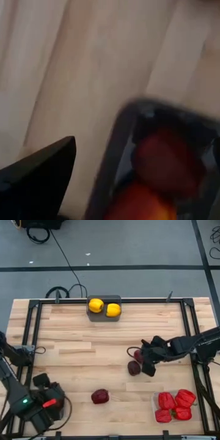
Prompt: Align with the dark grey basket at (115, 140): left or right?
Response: Left.

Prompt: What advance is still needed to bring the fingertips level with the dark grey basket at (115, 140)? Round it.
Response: 14 cm.

